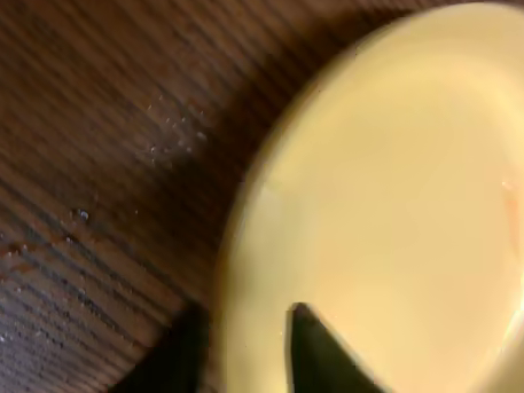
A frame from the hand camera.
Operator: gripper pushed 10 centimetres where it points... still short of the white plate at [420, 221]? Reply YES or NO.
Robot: NO
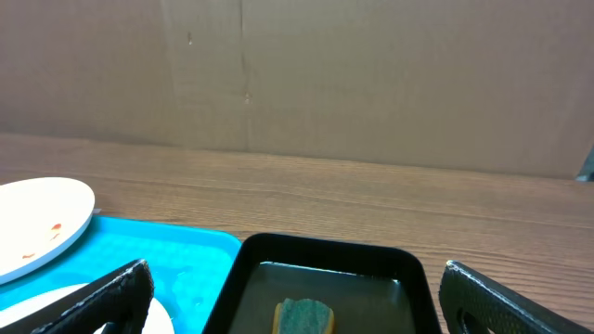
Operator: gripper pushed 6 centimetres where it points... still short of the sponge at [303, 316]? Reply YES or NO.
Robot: YES
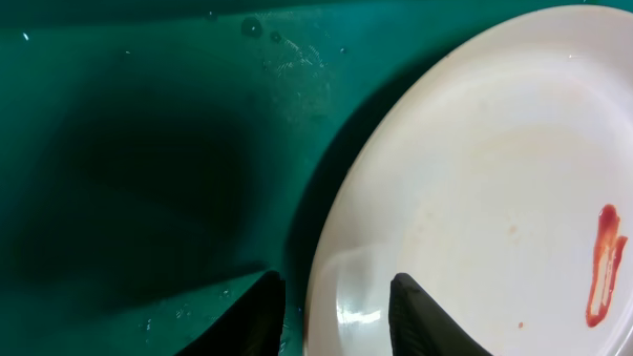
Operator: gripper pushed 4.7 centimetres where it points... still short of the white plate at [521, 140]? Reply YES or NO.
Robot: NO
